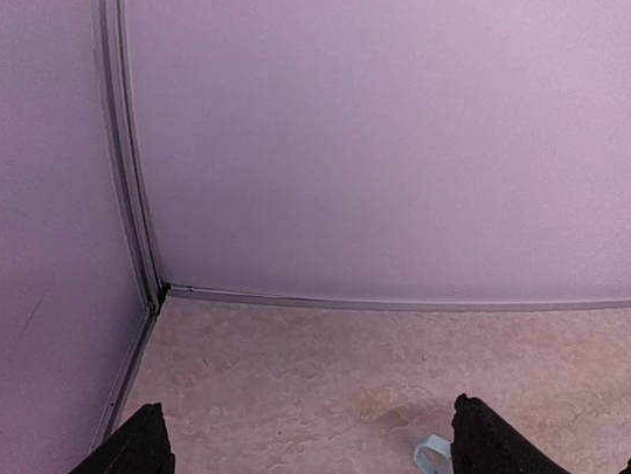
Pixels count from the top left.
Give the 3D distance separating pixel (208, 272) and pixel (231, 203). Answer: 5.5 inches
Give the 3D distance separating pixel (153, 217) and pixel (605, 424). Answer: 28.8 inches
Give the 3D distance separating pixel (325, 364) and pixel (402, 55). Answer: 15.9 inches
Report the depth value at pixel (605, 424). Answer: 17.5 inches
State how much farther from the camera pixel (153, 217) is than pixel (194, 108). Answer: 3.8 inches
